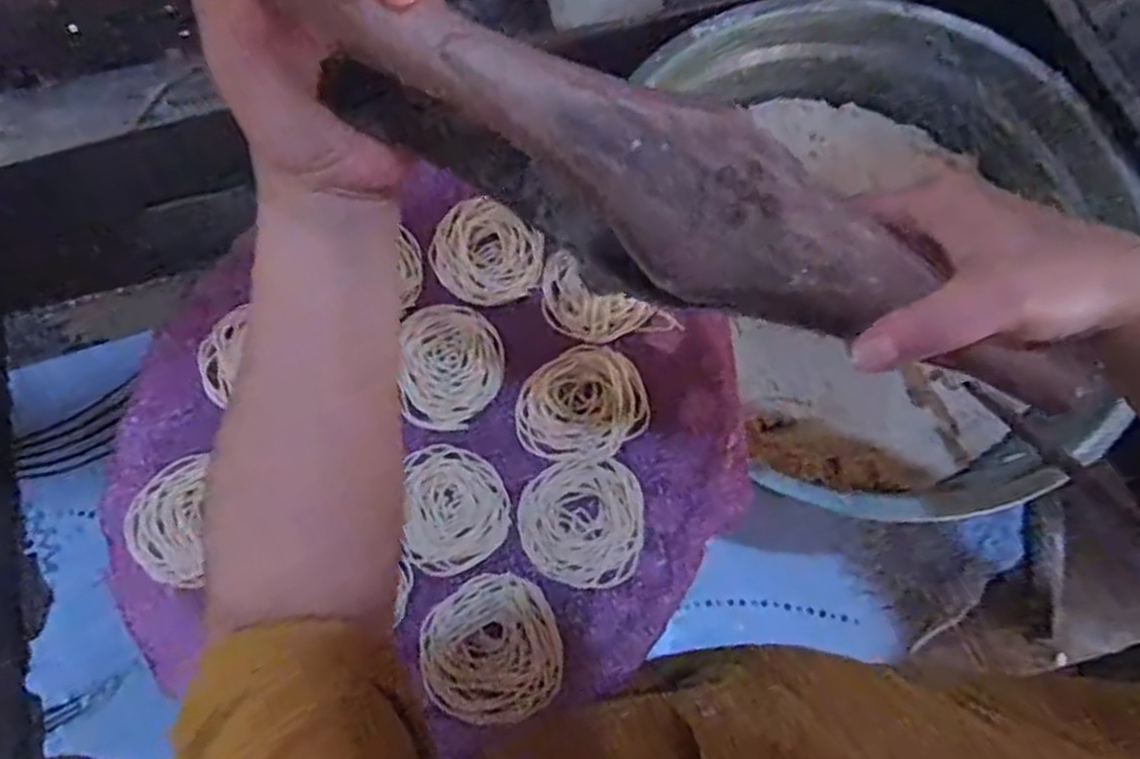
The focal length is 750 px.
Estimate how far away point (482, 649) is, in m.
0.40
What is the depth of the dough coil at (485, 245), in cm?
48.2
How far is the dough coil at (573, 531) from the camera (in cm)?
43.0
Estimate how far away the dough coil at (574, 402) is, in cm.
44.8
